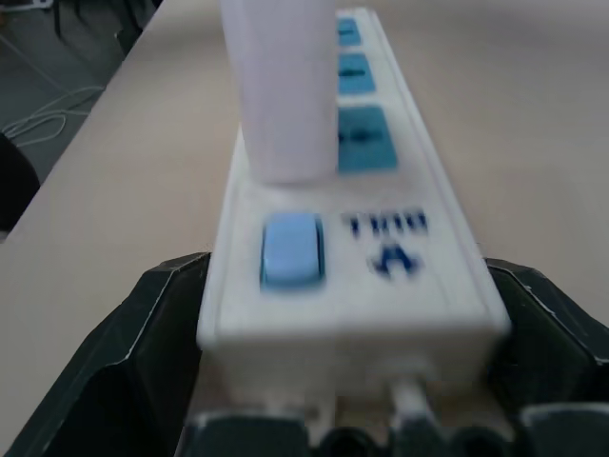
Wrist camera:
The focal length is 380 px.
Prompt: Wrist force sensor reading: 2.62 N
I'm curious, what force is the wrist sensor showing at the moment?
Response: The wrist force sensor is showing 2.62 N.

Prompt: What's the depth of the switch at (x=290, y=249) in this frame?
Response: 7.6 centimeters

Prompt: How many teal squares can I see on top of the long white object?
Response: Three

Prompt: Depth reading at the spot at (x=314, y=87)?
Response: 8.0 centimeters

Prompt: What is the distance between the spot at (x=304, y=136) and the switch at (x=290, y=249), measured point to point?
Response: 2.8 centimeters

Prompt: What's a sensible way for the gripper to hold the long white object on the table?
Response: By its sides, keeping it dry

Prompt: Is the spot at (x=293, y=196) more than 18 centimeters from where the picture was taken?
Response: no

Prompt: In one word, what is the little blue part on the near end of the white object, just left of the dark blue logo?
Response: Switch

